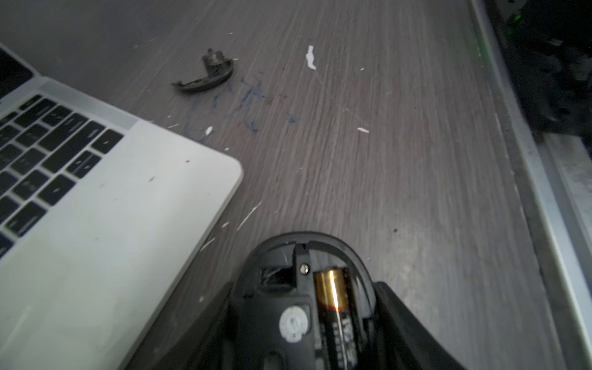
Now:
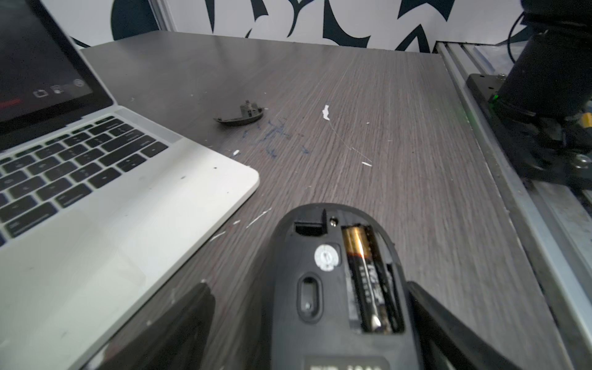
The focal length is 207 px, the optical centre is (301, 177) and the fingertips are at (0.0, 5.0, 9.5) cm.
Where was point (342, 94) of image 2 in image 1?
[328, 26]
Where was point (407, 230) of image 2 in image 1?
[409, 211]
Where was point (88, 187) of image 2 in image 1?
[39, 205]
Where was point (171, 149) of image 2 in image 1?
[128, 138]
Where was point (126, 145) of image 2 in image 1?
[70, 139]
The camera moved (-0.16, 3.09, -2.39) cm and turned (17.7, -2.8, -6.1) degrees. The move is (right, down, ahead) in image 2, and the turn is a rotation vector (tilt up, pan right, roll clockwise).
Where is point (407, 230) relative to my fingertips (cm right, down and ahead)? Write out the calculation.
In image 1: (409, 211)
Lens distortion: small
Without the rotation = (409, 211) rotated by (-17.7, 2.8, 6.1) degrees = (428, 299)
Disparity in y = 299 - 230 = 69 px
Pixels from centre = 299 - 177 = 122 px
Depth = (focal length · move down - pixels from centre · move ahead) / disparity = (207 · 3.09 - 122 · (-2.39)) / 69 = (639.63 - (-291.58)) / 69 = 931.21 / 69 = 13.5 cm
Right of the camera ≈ 6.9 cm
Down from the camera ≈ 3.2 cm
Offset = (right, down, depth) - fingertips = (6.9, 3.2, 13.5) - (0.0, 5.0, 9.5) = (6.9, -1.8, 4.0) cm
If I closed now, would that point be between the fingertips? no
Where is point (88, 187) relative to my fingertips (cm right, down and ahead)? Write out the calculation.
In image 1: (39, 205)
Lens distortion: small
Without the rotation = (39, 205) rotated by (-17.7, 2.8, 6.1) degrees = (42, 242)
Disparity in y = 242 - 187 = 55 px
Pixels from centre = 242 - 177 = 65 px
Depth = (focal length · move down - pixels from centre · move ahead) / disparity = (207 · 3.09 - 65 · (-2.39)) / 55 = (639.63 - (-155.35)) / 55 = 794.98 / 55 = 14.5 cm
Right of the camera = (x - centre x) · depth / focal length = (88 - 301) · 14.5 / 207 = -14.9 cm
Down from the camera = (y - centre y) · depth / focal length = (187 - 177) · 14.5 / 207 = 0.7 cm
Offset = (right, down, depth) - fingertips = (-14.9, 0.7, 14.5) - (0.0, 5.0, 9.5) = (-14.9, -4.3, 5.0) cm
If I closed now, would that point be between the fingertips? no
